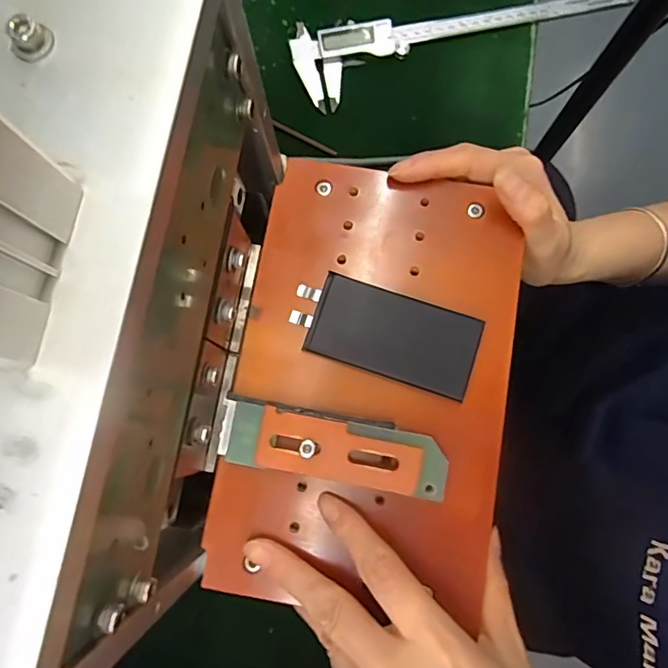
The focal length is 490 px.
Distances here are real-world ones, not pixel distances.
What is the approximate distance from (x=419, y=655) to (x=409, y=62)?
1.343 ft

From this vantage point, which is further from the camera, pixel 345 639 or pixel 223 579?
pixel 223 579

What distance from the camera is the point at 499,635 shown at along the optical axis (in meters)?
0.231

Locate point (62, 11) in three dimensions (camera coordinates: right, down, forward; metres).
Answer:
(-0.078, -0.093, 0.143)

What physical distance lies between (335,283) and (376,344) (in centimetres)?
3.9

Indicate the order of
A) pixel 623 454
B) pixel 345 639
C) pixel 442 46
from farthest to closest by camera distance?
pixel 442 46, pixel 623 454, pixel 345 639

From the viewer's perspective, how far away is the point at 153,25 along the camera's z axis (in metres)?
0.140

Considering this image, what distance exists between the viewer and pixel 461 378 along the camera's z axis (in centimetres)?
25.1

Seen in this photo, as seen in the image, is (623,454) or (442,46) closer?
(623,454)

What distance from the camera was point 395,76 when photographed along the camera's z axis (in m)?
0.400

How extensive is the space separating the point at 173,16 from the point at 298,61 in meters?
0.297

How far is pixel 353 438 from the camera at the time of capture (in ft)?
0.788

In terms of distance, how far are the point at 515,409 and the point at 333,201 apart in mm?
252

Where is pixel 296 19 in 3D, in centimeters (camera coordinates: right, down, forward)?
(-3.1, -26.2, 41.0)

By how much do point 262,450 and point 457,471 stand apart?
0.338ft

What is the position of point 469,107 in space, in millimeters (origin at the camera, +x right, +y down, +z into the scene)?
(111, -185, 401)

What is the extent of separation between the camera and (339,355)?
254 millimetres

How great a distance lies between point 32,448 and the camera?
0.121m

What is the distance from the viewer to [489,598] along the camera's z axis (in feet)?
0.792

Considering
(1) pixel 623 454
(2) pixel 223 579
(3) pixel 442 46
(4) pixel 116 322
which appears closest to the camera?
(4) pixel 116 322

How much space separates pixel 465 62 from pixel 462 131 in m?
0.058

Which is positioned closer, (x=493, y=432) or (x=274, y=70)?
(x=493, y=432)

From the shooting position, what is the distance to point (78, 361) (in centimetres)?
12.7
